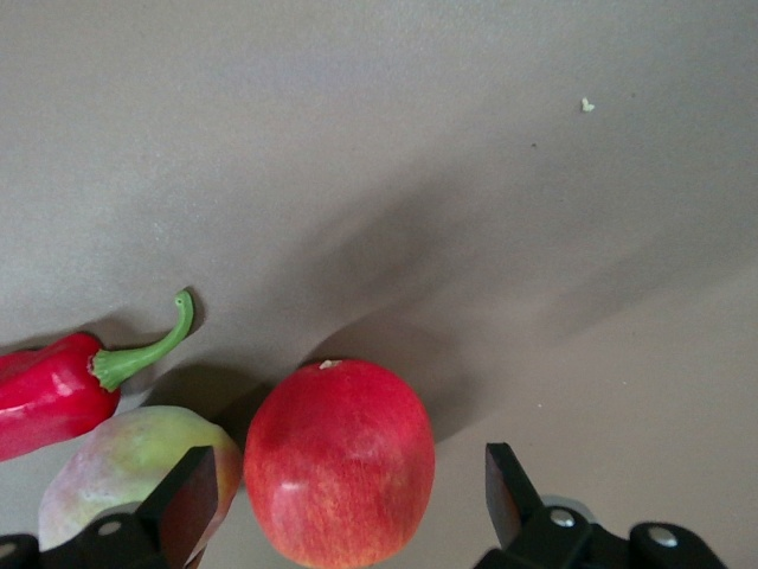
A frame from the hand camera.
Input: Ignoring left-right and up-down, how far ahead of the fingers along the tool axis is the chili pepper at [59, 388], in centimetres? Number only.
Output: 2.1
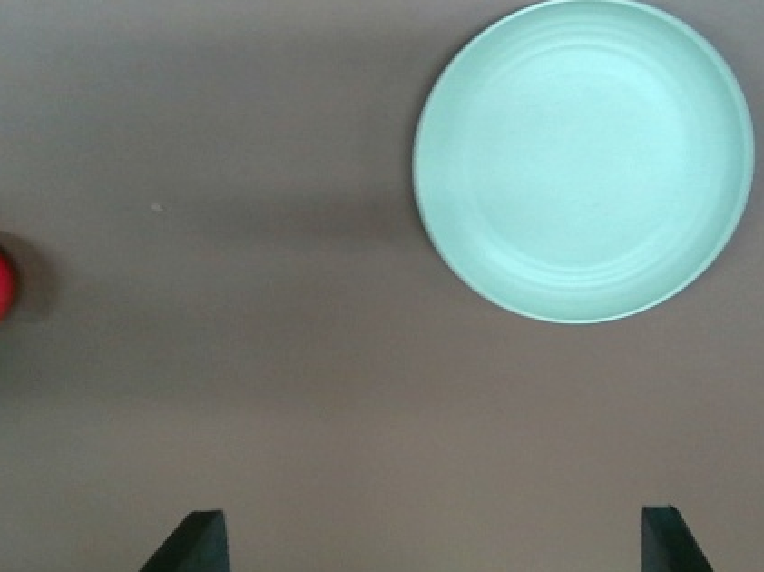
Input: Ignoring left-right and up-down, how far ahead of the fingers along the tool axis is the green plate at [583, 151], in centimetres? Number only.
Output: 33.1
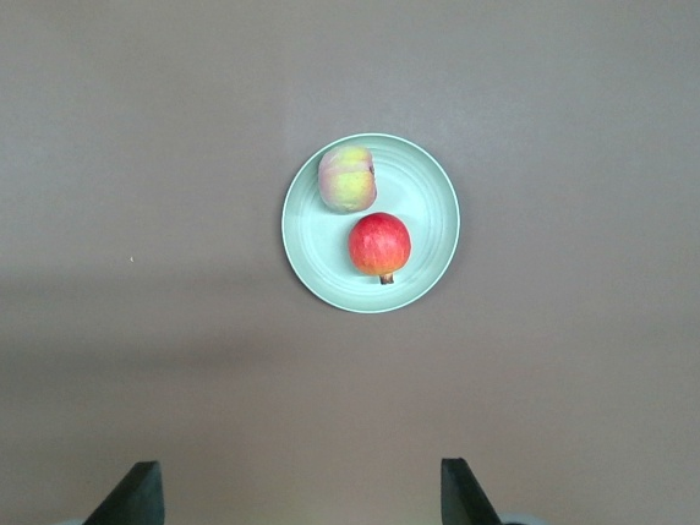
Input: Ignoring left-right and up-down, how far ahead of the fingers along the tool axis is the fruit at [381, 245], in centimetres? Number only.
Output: 40.0
